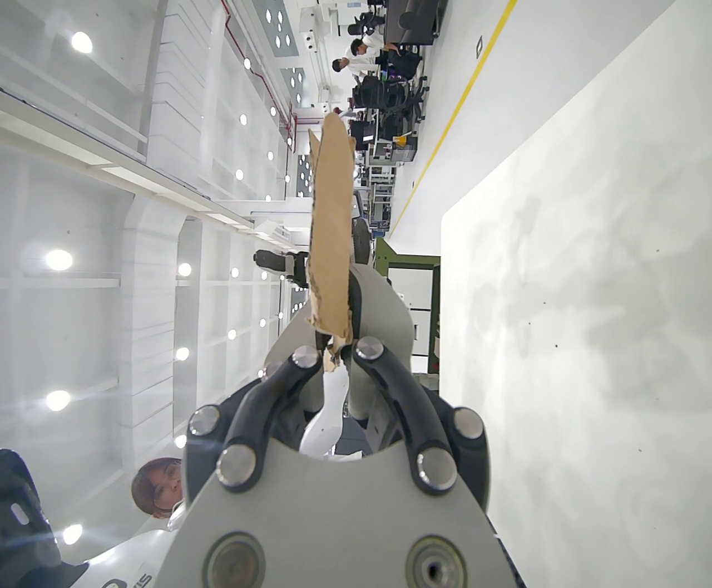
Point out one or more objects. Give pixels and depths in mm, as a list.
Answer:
- carton [330,221]: 102 mm
- white table [584,334]: 248 mm

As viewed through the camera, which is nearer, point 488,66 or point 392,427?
point 392,427

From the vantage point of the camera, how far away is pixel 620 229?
210 mm

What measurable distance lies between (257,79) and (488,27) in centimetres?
587.0

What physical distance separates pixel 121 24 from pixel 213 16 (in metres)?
1.815

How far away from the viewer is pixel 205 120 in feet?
14.773

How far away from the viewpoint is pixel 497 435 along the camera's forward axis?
0.402 metres

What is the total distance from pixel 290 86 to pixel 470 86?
614.0cm

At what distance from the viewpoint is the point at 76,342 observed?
128.08 inches

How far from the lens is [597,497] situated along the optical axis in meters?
0.214

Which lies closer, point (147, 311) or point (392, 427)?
point (392, 427)

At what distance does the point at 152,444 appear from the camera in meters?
3.883

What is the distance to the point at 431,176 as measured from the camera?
293.7cm

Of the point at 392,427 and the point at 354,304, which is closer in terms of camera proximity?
the point at 392,427

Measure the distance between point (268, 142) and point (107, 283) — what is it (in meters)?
4.581

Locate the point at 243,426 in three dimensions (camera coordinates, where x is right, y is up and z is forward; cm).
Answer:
(-2.6, -3.6, 6.4)

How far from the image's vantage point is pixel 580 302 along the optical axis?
0.255 meters

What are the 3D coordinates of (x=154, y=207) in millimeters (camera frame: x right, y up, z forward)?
(-3083, 1156, 4046)
